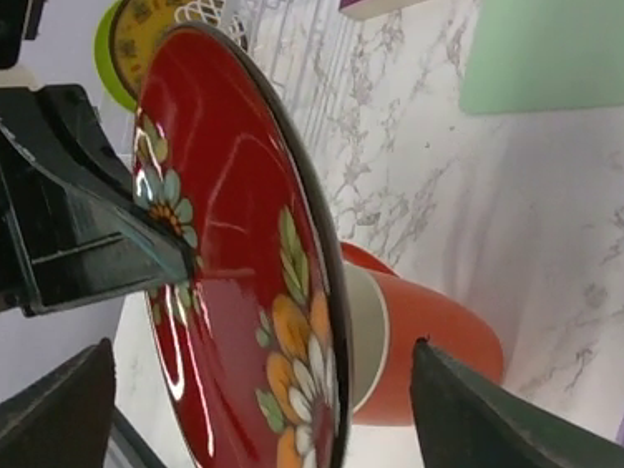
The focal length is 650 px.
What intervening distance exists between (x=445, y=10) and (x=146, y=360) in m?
0.525

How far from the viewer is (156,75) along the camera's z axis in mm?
218

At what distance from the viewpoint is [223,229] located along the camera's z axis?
0.215m

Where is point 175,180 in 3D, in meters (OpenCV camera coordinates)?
(-0.051, -0.020, 0.239)

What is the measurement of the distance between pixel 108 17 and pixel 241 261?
1.903 feet

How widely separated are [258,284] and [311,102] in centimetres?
43.3

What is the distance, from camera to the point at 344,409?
0.152 m

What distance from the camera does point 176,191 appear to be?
24.1cm

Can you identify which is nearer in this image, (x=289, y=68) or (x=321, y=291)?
(x=321, y=291)

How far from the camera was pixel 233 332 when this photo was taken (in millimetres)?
219

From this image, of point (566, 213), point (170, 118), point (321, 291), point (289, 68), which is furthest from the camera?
point (289, 68)

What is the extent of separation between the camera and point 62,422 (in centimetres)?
10.7

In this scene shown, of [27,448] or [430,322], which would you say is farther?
[430,322]

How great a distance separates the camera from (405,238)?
0.461 metres

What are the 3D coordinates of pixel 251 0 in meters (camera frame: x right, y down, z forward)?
(-0.072, -0.272, 0.768)

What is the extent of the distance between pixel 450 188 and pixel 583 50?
11.2 cm

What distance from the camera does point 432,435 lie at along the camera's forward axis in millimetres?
130

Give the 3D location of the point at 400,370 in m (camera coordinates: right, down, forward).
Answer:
(0.042, 0.065, 0.308)

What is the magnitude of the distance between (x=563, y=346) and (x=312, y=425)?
0.715ft

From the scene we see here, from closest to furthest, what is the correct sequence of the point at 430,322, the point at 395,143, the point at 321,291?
the point at 321,291 < the point at 430,322 < the point at 395,143

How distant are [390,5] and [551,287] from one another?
277mm

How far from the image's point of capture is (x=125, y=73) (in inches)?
27.15
